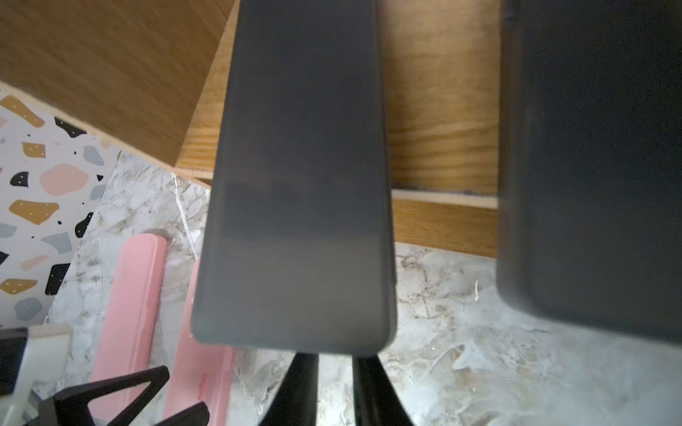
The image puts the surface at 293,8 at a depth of 10.1 centimeters.
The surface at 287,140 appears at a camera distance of 8.6 centimeters.
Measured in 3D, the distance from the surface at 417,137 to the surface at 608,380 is 24.4 centimeters.
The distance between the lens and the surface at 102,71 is 10.7 centimeters.
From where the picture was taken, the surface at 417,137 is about 10.4 centimeters away.
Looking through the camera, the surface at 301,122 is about 8.7 centimeters away.
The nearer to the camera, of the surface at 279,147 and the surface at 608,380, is the surface at 279,147.
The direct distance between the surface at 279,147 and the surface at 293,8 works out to 6.0 centimeters.
